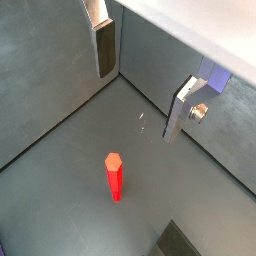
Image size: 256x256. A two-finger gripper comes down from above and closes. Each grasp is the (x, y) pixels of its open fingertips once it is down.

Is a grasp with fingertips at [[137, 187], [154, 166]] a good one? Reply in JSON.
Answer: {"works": false, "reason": "misses"}

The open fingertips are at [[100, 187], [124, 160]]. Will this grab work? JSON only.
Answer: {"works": true}

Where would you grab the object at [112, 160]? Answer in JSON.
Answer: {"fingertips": [[99, 178], [128, 173]]}

